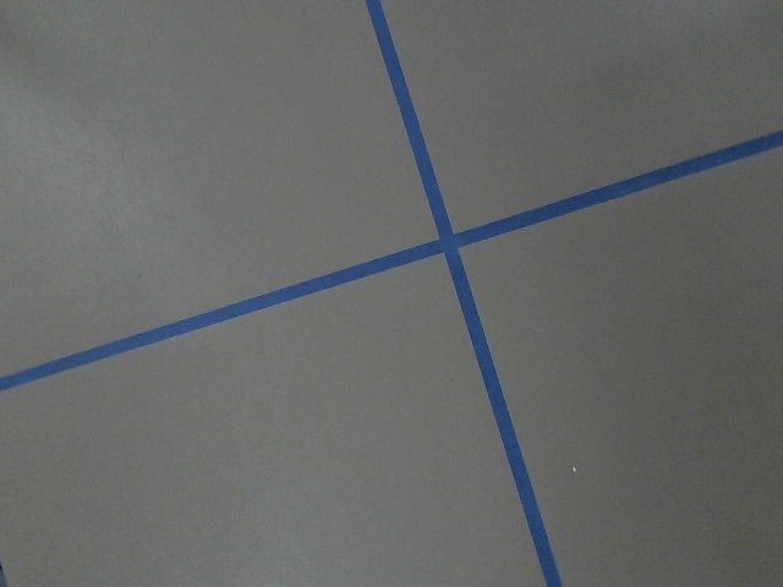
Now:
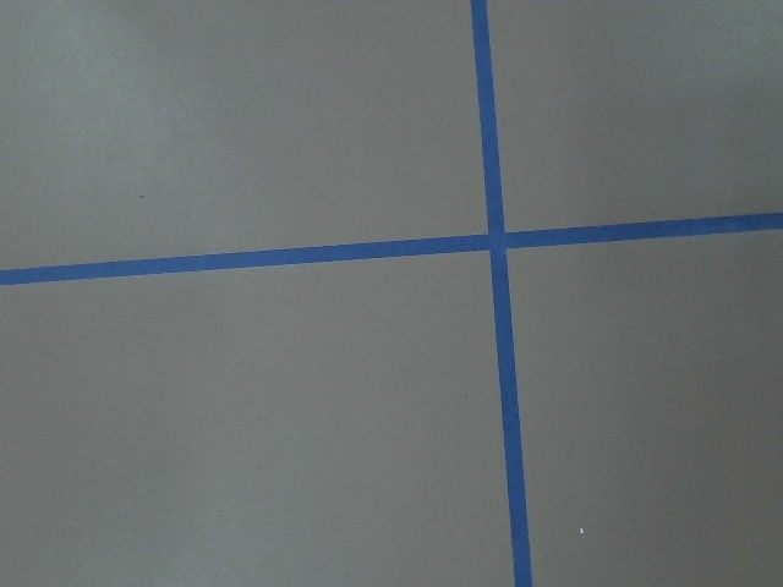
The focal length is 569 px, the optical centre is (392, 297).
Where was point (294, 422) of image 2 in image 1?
[314, 436]
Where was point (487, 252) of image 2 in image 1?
[442, 255]
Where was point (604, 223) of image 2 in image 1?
[535, 206]
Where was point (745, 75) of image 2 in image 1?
[628, 47]
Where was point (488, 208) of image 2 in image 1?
[434, 216]
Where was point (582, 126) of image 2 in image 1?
[498, 126]
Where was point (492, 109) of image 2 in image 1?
[417, 130]
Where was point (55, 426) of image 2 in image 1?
[117, 485]
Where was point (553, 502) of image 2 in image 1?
[545, 451]
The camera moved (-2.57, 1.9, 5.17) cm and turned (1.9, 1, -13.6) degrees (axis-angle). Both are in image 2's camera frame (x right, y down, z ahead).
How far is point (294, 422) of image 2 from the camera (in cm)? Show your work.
In image 1: (314, 436)
Lens distortion: small
Without the rotation = (314, 436) rotated by (-1.9, -1, 13.6) degrees = (270, 433)
Disparity in x = 270 - 294 = -24 px
Pixels from centre = 270 - 392 = -122 px
Depth = (focal length · move right - pixels from centre · move ahead) / disparity = (569 · (-2.57) - (-122) · 5.17) / (-24) = (-1462.33 - (-630.74)) / (-24) = -831.59 / (-24) = 34.6 cm
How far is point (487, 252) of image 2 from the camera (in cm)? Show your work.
In image 1: (442, 255)
Lens distortion: small
Without the rotation = (442, 255) rotated by (-1.9, -1, 13.6) degrees = (438, 286)
Disparity in x = 438 - 487 = -49 px
Pixels from centre = 438 - 392 = 46 px
Depth = (focal length · move right - pixels from centre · move ahead) / disparity = (569 · (-2.57) - 46 · 5.17) / (-49) = (-1462.33 - 237.82) / (-49) = -1700.15 / (-49) = 34.7 cm
